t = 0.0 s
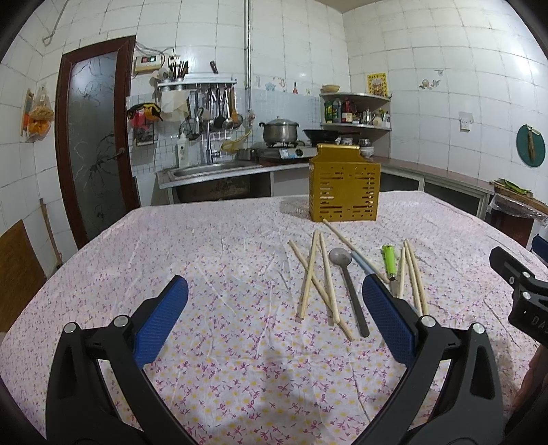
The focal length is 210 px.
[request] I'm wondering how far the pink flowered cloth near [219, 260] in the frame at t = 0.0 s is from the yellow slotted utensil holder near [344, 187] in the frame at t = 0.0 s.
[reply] The straight-line distance between the yellow slotted utensil holder near [344, 187] in the frame at t = 0.0 s and the pink flowered cloth near [219, 260] in the frame at t = 0.0 s is 288 mm.
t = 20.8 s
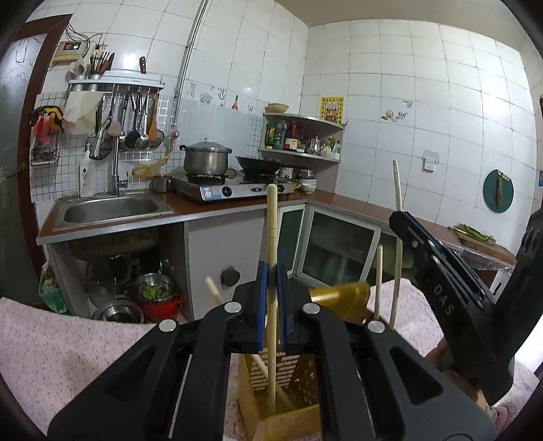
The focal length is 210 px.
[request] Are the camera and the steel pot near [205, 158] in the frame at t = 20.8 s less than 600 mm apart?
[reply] No.
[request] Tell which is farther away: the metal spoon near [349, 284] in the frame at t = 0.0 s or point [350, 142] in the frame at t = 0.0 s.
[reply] Of the two, the metal spoon near [349, 284] in the frame at t = 0.0 s and point [350, 142] in the frame at t = 0.0 s, the farther is point [350, 142] in the frame at t = 0.0 s.
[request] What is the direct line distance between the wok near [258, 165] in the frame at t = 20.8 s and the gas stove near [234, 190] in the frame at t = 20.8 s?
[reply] The segment joining the wok near [258, 165] in the frame at t = 20.8 s and the gas stove near [234, 190] in the frame at t = 20.8 s has a length of 351 mm.
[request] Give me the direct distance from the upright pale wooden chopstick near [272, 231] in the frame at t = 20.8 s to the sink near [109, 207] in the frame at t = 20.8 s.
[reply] Straight-line distance, the upright pale wooden chopstick near [272, 231] in the frame at t = 20.8 s to the sink near [109, 207] in the frame at t = 20.8 s: 934 mm.
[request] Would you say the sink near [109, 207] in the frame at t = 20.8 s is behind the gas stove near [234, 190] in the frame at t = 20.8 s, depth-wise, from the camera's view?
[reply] No.
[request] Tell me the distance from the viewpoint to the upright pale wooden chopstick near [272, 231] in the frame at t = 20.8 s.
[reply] The upright pale wooden chopstick near [272, 231] in the frame at t = 20.8 s lies at roughly 122 mm from the camera.
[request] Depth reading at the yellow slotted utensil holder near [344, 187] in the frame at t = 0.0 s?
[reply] The scene depth at the yellow slotted utensil holder near [344, 187] in the frame at t = 0.0 s is 425 mm.
